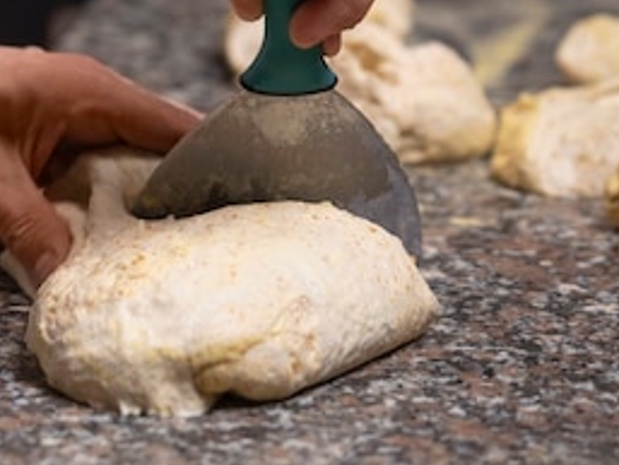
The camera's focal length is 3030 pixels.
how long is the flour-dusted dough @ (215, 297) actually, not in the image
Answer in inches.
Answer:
My estimate is 6.3 inches.
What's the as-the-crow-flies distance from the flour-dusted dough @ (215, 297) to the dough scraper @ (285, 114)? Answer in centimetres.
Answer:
Just about 12.6 centimetres.
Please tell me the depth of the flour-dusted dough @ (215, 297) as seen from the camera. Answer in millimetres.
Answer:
Roughly 1208 millimetres.
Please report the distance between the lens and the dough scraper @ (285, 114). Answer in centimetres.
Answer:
Looks like 131.0 centimetres.
